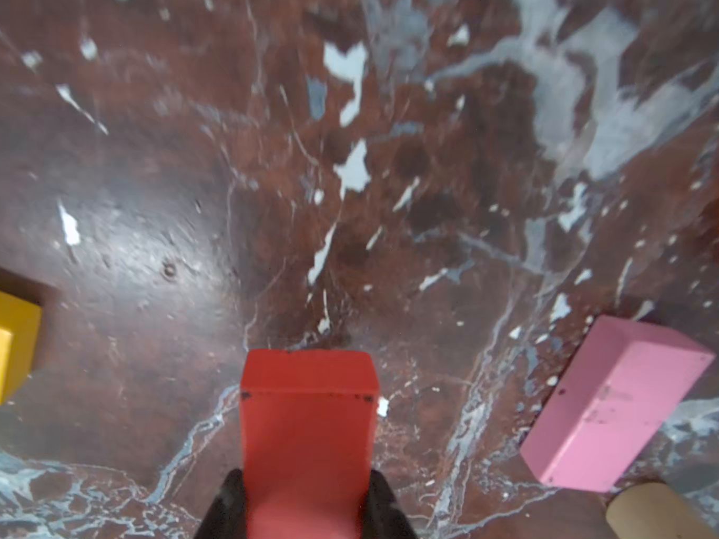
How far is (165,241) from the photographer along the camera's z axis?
9.8 centimetres

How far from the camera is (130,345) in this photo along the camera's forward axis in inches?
4.27

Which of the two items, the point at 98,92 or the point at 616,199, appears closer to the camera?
the point at 98,92

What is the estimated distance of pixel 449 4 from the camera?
91mm

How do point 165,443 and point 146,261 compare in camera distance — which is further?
point 165,443

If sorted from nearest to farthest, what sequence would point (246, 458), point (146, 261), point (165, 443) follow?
point (246, 458), point (146, 261), point (165, 443)

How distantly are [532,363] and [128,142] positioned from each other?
0.482 ft

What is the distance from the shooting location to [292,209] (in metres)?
0.10

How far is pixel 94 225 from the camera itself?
9.3 cm

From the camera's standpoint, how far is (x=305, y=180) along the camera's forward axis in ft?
0.33

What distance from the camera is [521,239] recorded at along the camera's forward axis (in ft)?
0.39

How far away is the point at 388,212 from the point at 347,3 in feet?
0.16

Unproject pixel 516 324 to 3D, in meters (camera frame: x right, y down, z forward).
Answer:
(0.052, 0.018, 0.131)

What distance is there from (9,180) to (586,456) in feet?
0.66

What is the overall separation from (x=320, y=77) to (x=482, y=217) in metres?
0.06

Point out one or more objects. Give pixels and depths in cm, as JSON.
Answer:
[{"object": "red brick", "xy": [308, 445], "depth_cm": 7.6}]

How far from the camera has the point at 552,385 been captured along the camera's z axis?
144 millimetres

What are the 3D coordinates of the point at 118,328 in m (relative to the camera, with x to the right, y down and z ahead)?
(-0.080, 0.018, 0.106)
